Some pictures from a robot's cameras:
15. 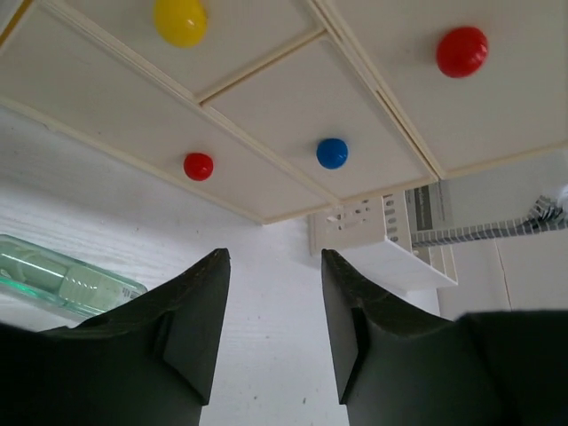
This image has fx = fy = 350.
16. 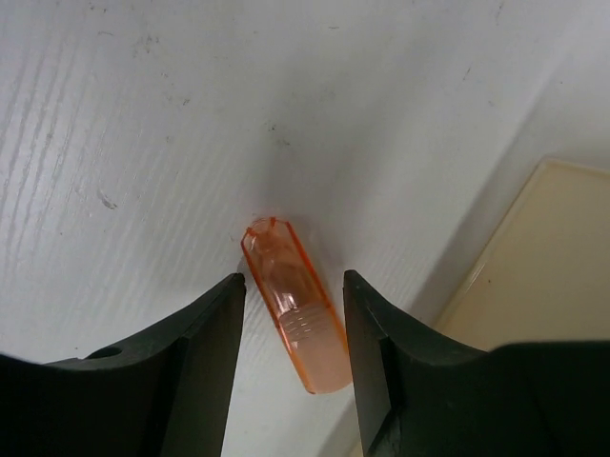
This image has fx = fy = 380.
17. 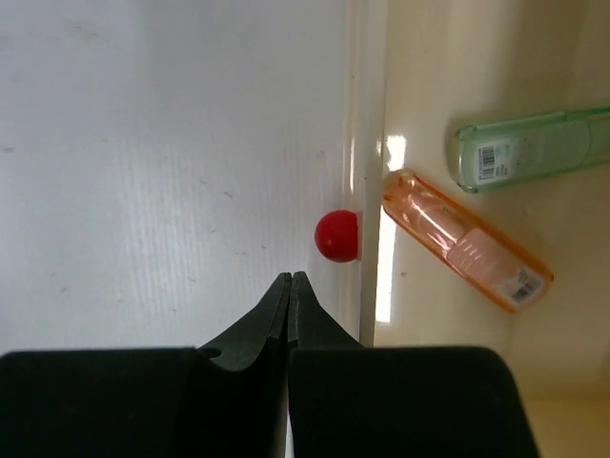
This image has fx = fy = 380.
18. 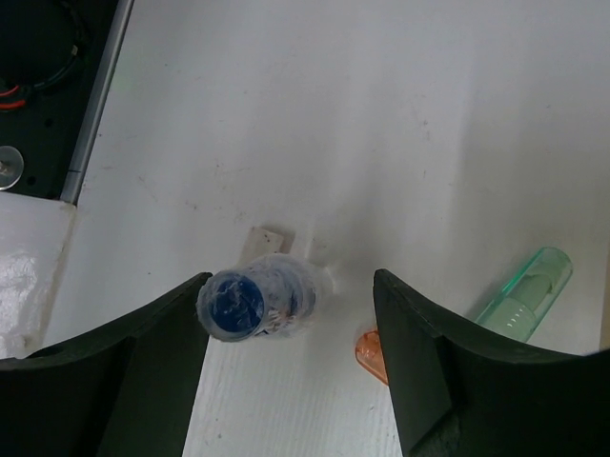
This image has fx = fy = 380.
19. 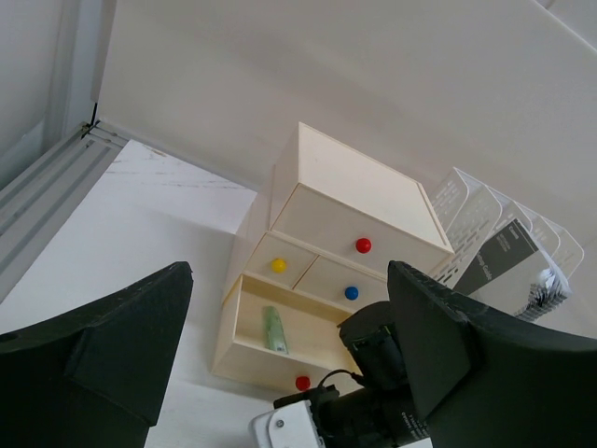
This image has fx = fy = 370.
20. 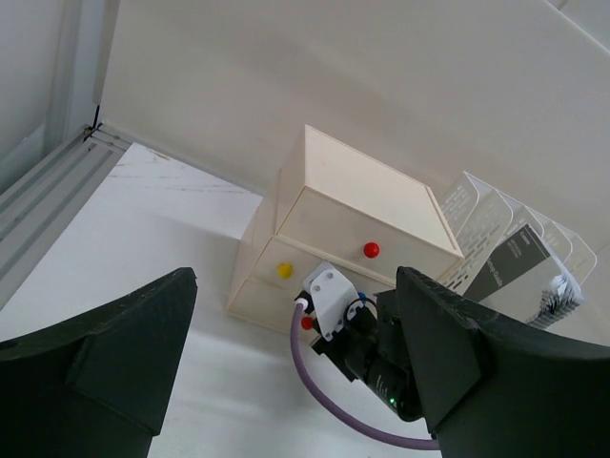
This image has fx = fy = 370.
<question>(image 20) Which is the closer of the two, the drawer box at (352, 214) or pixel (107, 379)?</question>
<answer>pixel (107, 379)</answer>
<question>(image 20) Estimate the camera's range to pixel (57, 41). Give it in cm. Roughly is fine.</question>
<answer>62</answer>
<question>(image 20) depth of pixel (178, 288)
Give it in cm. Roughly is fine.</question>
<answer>13</answer>
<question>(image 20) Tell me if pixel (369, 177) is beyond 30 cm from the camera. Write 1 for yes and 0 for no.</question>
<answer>1</answer>
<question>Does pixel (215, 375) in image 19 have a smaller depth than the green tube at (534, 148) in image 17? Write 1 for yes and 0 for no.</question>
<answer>0</answer>
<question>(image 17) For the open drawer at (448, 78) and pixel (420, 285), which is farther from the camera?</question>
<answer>pixel (420, 285)</answer>
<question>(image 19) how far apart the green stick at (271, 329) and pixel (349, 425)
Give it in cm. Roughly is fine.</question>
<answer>23</answer>
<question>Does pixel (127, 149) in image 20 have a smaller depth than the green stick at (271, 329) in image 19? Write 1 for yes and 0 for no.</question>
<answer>0</answer>
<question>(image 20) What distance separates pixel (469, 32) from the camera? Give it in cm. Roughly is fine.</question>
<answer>62</answer>
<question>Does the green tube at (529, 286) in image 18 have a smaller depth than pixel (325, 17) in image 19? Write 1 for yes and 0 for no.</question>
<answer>1</answer>
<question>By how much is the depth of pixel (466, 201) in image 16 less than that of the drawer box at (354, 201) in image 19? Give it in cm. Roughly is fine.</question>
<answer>27</answer>
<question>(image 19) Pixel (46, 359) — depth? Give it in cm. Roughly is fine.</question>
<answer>7</answer>
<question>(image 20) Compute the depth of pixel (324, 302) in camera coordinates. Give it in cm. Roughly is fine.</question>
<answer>40</answer>
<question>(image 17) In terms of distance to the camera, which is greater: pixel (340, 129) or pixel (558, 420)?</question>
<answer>pixel (558, 420)</answer>
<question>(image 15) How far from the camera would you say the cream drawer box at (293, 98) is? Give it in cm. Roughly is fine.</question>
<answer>17</answer>
